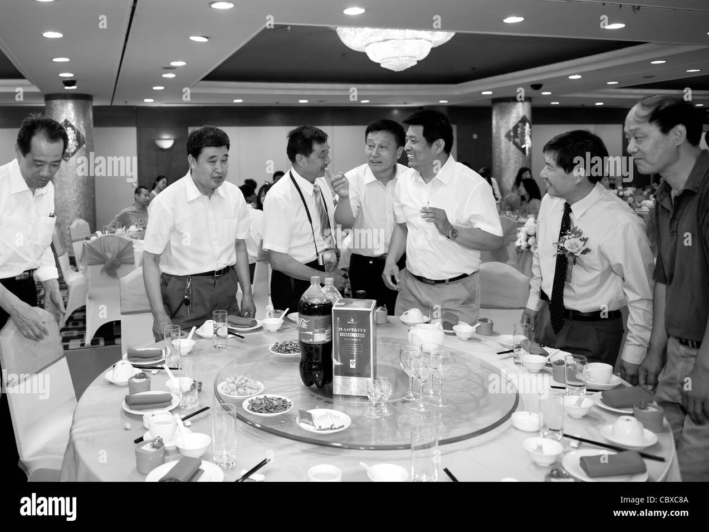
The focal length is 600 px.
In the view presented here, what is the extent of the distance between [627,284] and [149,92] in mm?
9950

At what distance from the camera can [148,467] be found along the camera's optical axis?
1502mm

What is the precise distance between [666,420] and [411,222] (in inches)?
75.0

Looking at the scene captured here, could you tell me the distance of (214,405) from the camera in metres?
1.62

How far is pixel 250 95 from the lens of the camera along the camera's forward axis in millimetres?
11999

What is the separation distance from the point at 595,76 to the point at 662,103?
8885 millimetres

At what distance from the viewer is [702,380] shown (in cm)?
203

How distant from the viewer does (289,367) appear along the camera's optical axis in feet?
7.53

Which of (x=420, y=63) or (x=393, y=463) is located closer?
(x=393, y=463)

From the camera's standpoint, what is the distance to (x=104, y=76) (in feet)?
27.9

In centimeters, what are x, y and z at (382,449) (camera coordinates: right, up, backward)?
(8, -49, -160)

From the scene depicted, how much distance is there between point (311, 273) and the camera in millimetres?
3510

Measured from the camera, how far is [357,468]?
4.97 ft

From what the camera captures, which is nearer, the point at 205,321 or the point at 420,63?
the point at 205,321

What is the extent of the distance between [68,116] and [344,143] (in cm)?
644

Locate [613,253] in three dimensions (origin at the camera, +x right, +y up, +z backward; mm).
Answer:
(1099, 52, -2555)

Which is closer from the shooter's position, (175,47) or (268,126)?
(175,47)

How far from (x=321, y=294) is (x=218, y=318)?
69 cm

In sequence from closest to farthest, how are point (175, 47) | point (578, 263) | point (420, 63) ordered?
point (578, 263) < point (175, 47) < point (420, 63)

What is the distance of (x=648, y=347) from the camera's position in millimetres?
2487

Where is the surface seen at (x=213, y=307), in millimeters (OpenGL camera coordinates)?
(-771, -229, -3293)

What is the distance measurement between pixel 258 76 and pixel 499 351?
9803 mm

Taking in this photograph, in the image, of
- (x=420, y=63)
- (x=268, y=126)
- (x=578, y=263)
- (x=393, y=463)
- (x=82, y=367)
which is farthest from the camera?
(x=268, y=126)
